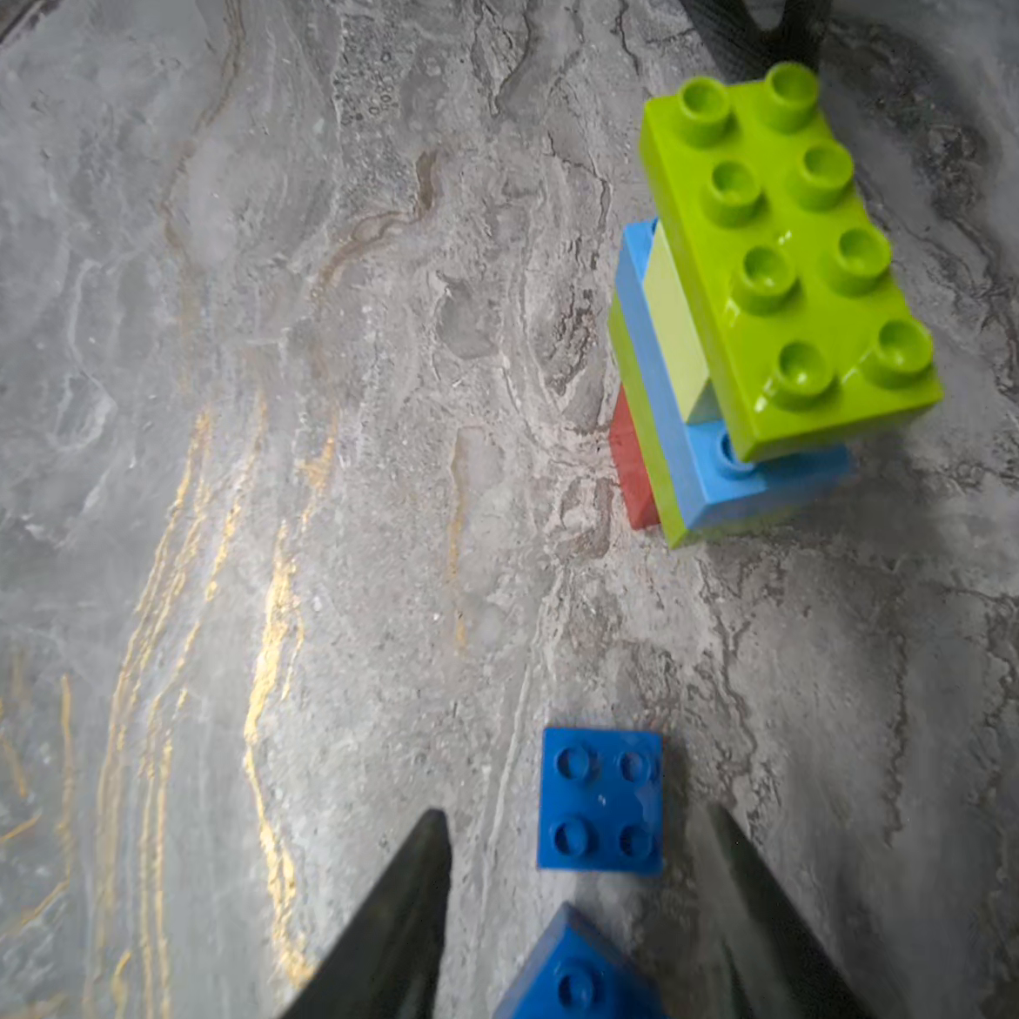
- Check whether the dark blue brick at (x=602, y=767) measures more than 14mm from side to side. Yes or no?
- yes
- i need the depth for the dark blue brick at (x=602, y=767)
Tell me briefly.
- The dark blue brick at (x=602, y=767) sits about 154mm away.
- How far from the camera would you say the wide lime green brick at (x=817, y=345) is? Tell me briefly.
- Roughly 89mm from the viewpoint.
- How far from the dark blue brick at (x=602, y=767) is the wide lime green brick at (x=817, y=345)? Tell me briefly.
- Straight line: 113mm.
